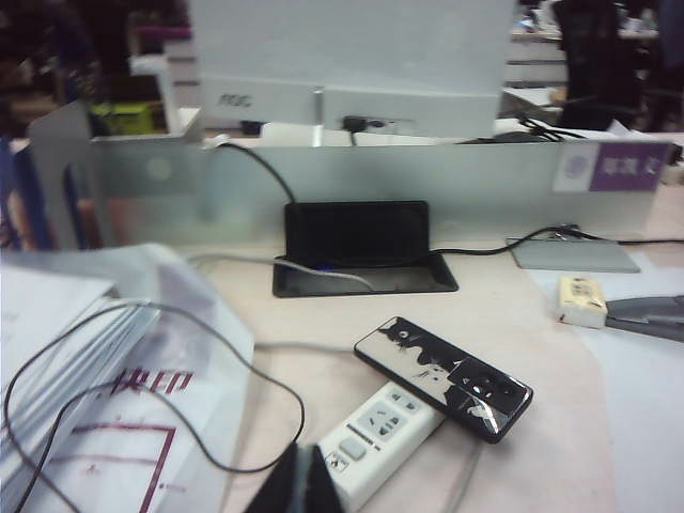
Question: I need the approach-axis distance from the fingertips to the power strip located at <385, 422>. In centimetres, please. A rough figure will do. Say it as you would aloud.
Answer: Twenty-five centimetres

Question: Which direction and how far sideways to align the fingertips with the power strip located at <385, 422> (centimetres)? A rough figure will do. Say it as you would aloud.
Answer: Right by four centimetres

